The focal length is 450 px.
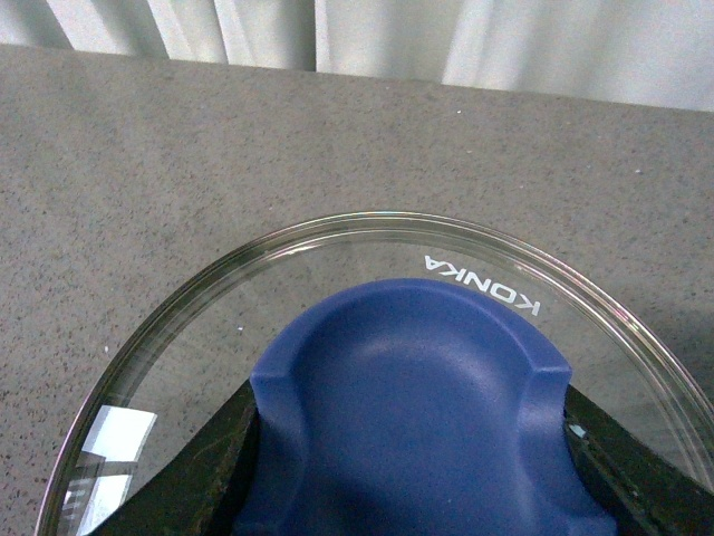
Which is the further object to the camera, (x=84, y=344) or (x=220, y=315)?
(x=84, y=344)

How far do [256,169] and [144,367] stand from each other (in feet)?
0.862

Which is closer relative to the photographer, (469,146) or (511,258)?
(511,258)

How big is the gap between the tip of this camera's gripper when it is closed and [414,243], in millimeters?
61

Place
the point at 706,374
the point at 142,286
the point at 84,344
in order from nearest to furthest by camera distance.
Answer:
the point at 706,374 < the point at 84,344 < the point at 142,286

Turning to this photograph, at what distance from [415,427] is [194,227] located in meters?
0.285

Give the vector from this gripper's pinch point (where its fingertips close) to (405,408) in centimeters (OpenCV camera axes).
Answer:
(0.1, 0.4, -1.8)

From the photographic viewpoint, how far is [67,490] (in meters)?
0.110

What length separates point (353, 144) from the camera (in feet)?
1.255

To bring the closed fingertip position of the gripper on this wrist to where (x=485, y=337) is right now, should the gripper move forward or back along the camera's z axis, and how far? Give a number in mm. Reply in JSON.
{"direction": "back", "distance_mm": 17}

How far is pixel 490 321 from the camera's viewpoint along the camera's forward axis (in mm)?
83

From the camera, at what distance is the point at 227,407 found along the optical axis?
81mm

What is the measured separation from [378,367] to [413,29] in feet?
1.346

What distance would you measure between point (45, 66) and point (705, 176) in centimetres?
65.7

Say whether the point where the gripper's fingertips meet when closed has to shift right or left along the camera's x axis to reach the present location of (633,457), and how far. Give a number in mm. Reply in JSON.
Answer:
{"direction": "right", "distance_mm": 35}

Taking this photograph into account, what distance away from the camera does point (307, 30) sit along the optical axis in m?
0.440

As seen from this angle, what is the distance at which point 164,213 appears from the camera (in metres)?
0.338

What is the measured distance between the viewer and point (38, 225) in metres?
0.338

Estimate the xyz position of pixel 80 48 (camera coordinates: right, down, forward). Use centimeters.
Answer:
(-31.9, -26.3, 51.2)

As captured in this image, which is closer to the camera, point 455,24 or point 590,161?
point 590,161

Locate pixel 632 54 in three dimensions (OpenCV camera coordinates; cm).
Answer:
(23.7, -18.9, 37.7)

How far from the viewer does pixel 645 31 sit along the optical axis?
1.185 feet

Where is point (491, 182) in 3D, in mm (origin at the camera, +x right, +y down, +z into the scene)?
(105, -71, 343)

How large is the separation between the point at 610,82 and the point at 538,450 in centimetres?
43.5

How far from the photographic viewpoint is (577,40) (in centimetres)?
39.1

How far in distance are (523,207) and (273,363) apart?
0.288 meters

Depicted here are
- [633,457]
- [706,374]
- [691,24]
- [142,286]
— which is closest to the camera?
[633,457]
